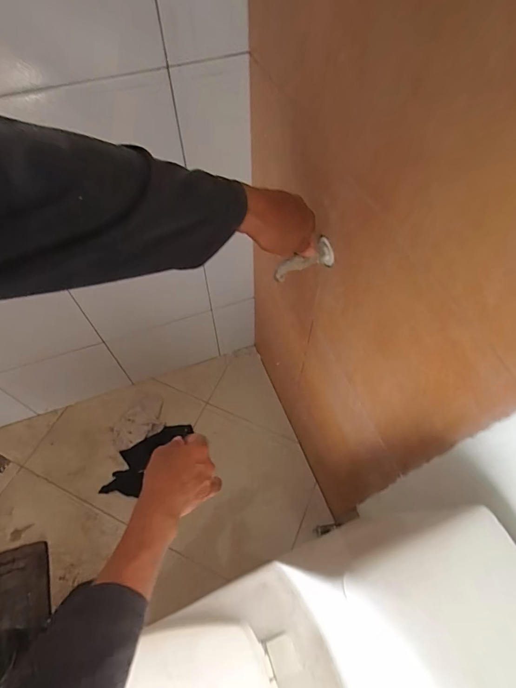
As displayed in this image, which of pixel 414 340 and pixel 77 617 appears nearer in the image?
pixel 77 617

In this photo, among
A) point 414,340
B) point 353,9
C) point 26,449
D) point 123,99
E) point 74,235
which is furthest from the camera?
point 26,449

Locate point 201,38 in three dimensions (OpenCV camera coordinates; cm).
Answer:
(-8.9, -48.7, 59.4)

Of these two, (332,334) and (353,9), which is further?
(332,334)

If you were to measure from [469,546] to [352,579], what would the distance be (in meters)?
0.104

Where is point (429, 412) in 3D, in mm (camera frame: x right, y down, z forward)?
(188, 75, 410)

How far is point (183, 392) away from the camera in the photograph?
1.271m

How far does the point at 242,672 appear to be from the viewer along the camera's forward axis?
529 millimetres

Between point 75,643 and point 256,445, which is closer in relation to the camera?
point 75,643

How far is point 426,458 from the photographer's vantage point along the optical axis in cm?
44.5

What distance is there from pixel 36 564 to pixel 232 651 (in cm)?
75.0

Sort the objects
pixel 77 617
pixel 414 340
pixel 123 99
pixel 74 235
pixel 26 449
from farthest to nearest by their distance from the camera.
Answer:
1. pixel 26 449
2. pixel 123 99
3. pixel 414 340
4. pixel 77 617
5. pixel 74 235

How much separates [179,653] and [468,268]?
25.46 inches

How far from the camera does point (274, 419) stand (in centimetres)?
120.4

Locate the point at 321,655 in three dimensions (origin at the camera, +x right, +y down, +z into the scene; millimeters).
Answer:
(99, 481, 576)

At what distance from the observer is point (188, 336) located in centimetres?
114.6

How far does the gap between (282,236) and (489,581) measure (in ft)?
1.219

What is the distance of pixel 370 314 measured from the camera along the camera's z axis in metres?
0.473

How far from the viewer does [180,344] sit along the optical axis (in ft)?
3.855

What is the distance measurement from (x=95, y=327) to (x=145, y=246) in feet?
2.433

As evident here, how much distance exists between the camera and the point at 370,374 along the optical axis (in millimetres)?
533

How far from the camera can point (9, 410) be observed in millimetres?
1136

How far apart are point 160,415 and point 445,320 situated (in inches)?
40.79
